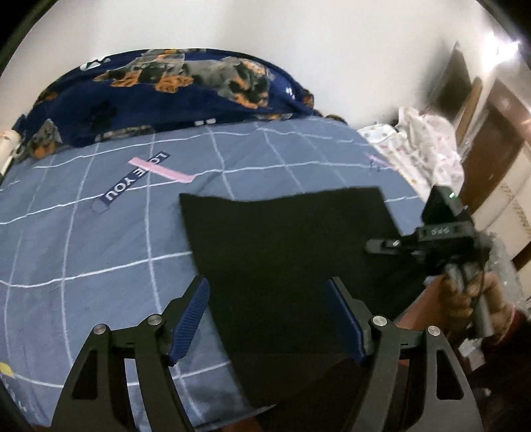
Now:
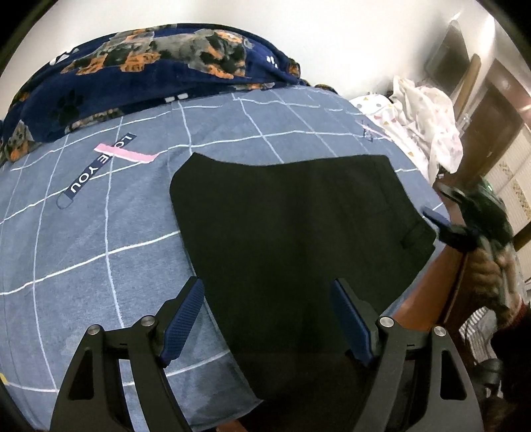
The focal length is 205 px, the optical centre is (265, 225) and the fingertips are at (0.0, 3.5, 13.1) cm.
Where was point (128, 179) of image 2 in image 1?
[167, 195]
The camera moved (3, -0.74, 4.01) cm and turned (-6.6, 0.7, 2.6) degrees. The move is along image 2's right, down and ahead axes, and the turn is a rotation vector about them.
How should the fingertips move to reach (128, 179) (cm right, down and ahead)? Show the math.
In image 1: (167, 195)
Lens distortion: too large to triangulate
Depth by eye ≈ 20.9 cm
Right of the camera ≈ -17.1 cm
Down from the camera ≈ -5.7 cm
From the fingertips = (right, down, depth) - fingertips = (-17.1, -5.7, 20.9) - (0.0, 3.5, 13.1) = (-17.1, -9.2, 7.8) cm
If I closed now, would that point be between the fingertips? no
